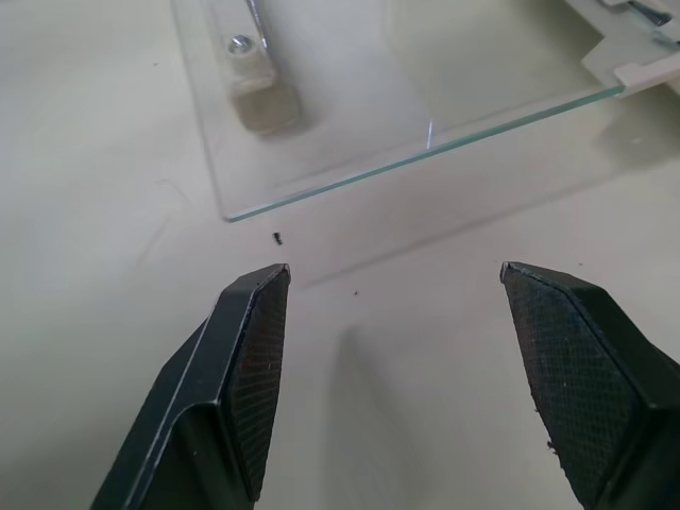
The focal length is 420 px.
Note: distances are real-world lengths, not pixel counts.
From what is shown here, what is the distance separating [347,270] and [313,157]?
0.180 ft

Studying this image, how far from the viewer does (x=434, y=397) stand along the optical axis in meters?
0.121

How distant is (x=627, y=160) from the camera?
0.518 ft

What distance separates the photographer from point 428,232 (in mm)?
152

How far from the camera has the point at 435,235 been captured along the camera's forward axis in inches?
5.97

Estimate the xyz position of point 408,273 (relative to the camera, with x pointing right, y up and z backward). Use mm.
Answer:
(25, -6, -145)

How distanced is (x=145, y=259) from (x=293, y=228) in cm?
5.7

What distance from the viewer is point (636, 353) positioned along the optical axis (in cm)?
6.2

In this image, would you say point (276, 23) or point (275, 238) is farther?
point (276, 23)

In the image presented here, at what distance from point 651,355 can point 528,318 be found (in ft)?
0.092

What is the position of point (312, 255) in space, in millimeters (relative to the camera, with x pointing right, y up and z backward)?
(-8, 0, -151)

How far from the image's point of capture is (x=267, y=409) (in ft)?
0.248

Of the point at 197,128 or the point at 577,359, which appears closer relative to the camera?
the point at 577,359

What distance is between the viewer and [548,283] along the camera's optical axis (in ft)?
0.267

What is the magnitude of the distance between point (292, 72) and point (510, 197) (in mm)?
117

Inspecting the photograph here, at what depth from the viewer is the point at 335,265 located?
0.488ft

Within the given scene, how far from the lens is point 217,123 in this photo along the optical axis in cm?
18.8

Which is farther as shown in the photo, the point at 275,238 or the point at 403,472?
the point at 275,238

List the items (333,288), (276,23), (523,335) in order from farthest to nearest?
(276,23) > (333,288) > (523,335)

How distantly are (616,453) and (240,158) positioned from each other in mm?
158

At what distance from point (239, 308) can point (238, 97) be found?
0.494 ft

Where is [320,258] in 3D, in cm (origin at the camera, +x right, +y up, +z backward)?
(-0.5, -0.1, -15.0)

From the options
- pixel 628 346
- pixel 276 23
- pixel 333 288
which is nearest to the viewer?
pixel 628 346
